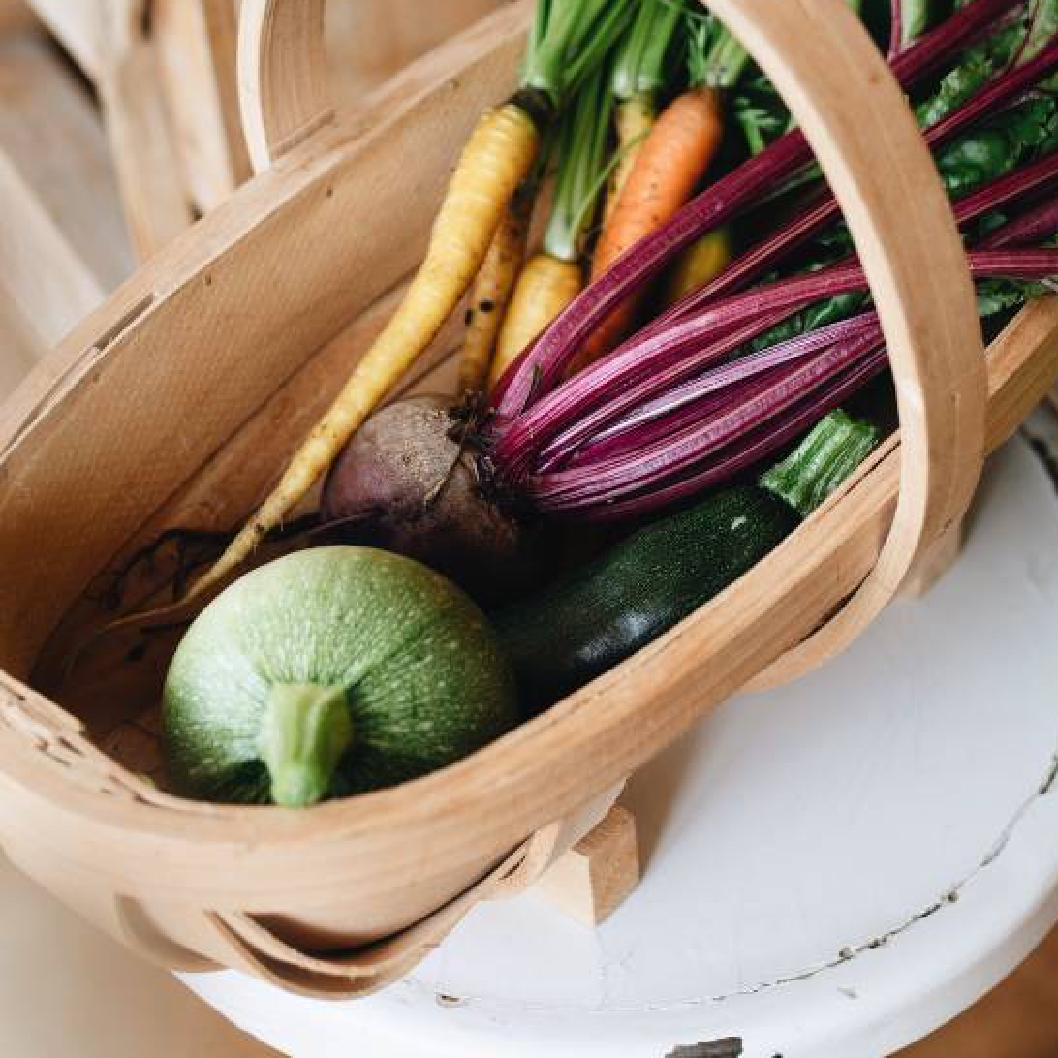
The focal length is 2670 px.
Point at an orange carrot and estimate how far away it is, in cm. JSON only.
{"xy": [655, 194], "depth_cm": 89.5}
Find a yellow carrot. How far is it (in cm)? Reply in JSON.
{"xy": [413, 314], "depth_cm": 87.0}
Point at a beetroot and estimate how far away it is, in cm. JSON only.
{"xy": [427, 500], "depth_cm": 83.1}
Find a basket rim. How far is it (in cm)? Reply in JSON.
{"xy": [436, 785], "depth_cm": 69.5}
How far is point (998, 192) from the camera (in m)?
0.834
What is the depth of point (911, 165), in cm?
68.3
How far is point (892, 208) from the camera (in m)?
0.682
